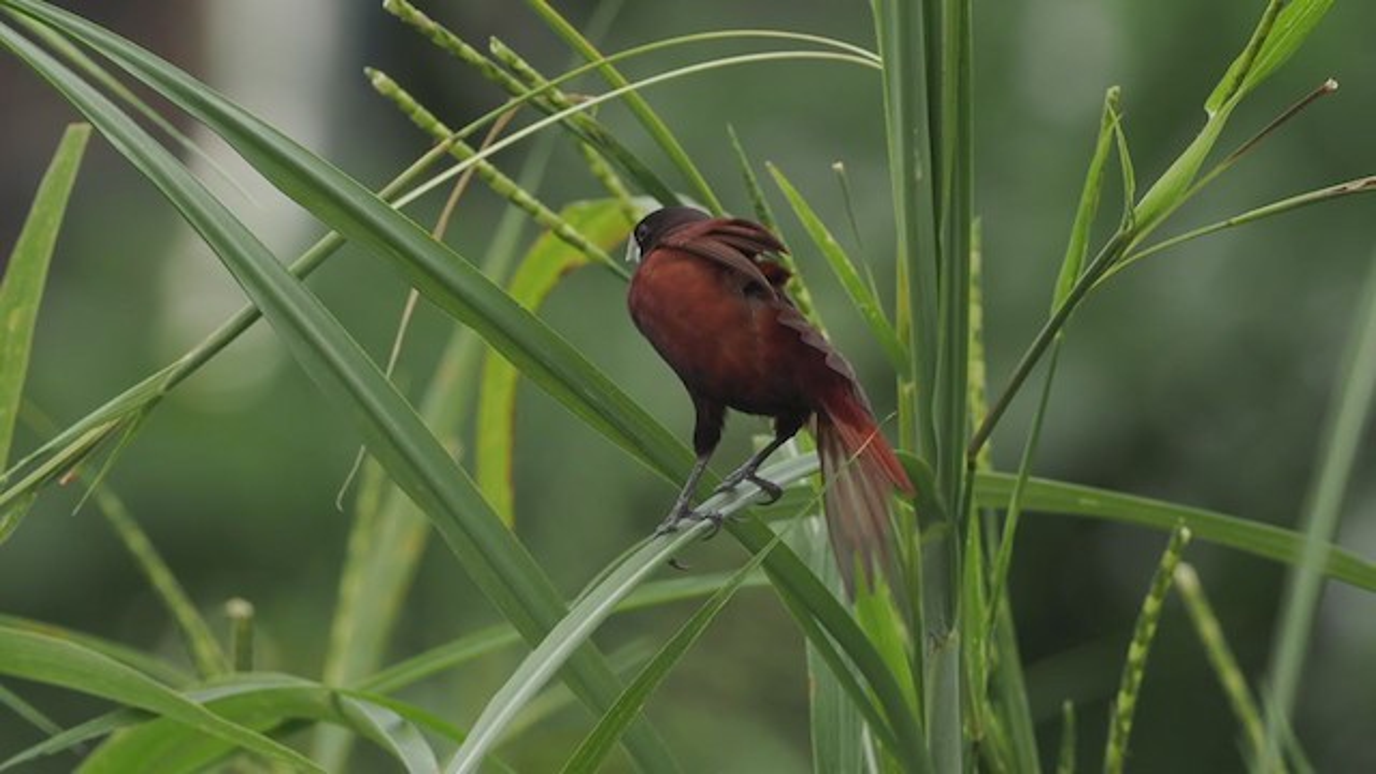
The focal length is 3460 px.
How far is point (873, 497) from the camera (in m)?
0.797
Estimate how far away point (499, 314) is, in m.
0.778
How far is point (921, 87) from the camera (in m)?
0.799
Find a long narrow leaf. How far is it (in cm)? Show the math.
Pixel: (1172, 517)
Endpoints: (979, 478), (1374, 568)
Span in pixels = sqrt((1374 - 979)^2 + (568 - 478)^2) = 405 px
True span ≈ 10.4 cm
Depth = focal length * true span / span in pixels = 3460 * 10.4 / 405 = 88.8 cm
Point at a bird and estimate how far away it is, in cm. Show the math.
Pixel: (760, 375)
Endpoints: (652, 216), (889, 564)
Span in pixels = sqrt((889 - 652)^2 + (564 - 216)^2) = 421 px
True span ≈ 10.0 cm
Depth = focal length * true span / span in pixels = 3460 * 10.0 / 421 = 82.2 cm
